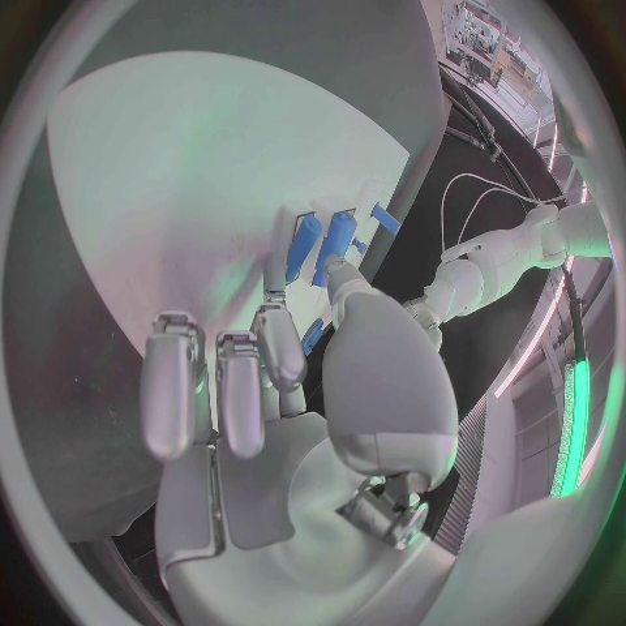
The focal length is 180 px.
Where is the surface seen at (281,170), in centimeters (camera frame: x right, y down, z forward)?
(-1.5, -6.8, 9.2)

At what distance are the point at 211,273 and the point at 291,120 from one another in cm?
8.5

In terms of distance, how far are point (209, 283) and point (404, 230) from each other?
0.809 metres

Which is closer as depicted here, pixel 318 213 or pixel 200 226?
pixel 200 226

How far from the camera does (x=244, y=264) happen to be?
11.4 cm

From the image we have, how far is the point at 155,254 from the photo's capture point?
63 millimetres

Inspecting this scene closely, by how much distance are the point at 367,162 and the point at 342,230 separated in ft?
0.267

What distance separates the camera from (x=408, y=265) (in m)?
0.732

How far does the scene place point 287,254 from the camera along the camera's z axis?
14.1cm

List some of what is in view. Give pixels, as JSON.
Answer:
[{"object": "long blue block", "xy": [338, 249]}]

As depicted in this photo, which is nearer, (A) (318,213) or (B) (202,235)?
(B) (202,235)

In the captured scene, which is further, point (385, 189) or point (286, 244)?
point (385, 189)

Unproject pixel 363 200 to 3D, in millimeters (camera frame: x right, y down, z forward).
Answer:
(70, -112, 197)

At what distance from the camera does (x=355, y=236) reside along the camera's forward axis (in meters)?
0.235

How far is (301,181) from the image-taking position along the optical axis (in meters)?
0.110

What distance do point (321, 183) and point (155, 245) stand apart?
11.7 centimetres

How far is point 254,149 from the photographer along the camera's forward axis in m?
0.072

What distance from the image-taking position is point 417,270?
71.7 centimetres
